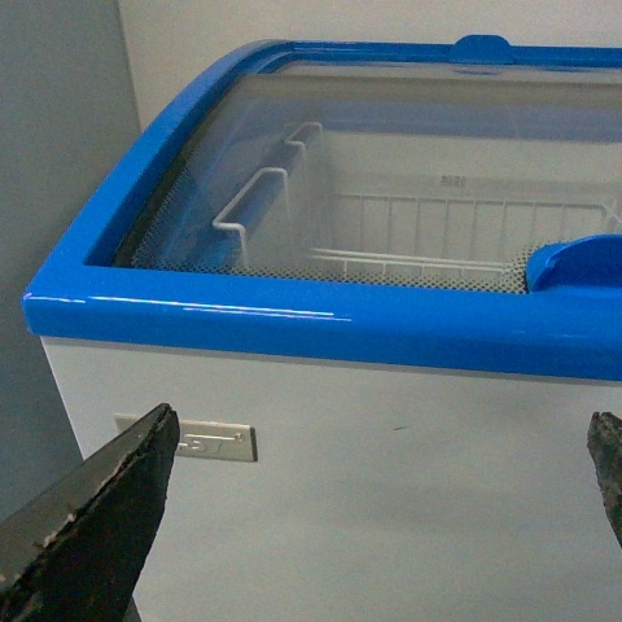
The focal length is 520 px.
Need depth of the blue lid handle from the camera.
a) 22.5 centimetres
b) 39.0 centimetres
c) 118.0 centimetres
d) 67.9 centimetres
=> a) 22.5 centimetres
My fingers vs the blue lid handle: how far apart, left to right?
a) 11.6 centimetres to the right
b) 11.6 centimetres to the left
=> a) 11.6 centimetres to the right
